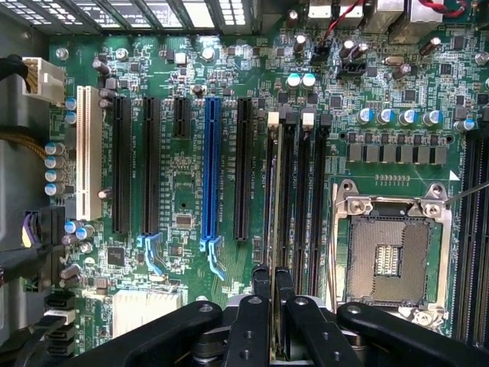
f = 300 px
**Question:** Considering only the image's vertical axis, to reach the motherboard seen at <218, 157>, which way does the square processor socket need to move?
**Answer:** Up

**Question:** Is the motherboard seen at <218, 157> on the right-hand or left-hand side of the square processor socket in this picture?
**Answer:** Left

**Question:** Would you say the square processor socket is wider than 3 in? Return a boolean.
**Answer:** False

